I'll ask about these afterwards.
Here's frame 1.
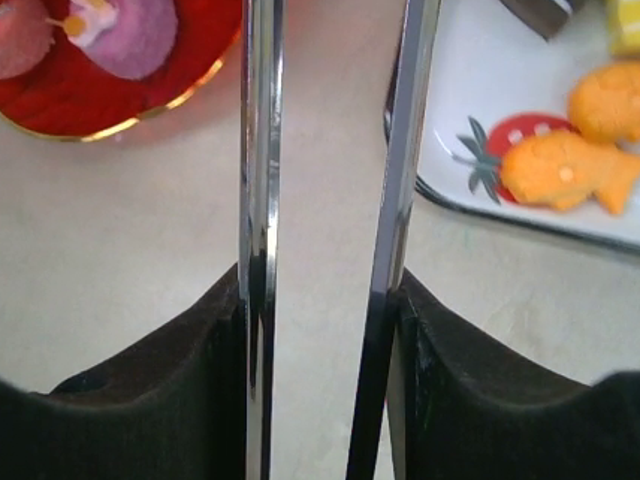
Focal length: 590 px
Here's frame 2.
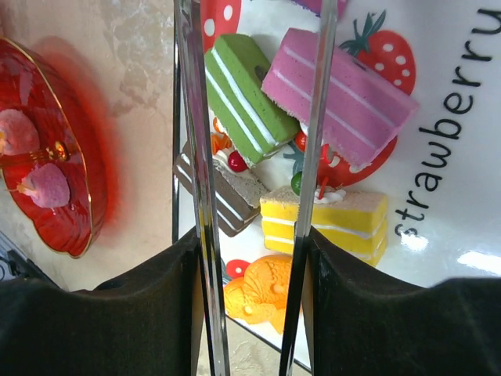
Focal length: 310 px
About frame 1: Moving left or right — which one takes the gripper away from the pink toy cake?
right

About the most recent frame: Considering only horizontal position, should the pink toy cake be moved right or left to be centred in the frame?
right

